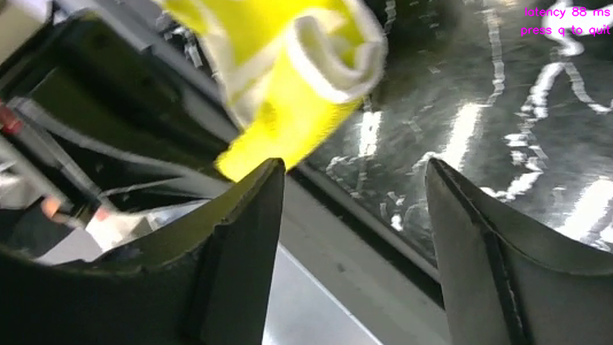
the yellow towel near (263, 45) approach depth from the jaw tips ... 12.5 cm
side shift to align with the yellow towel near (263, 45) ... 5.6 cm to the left
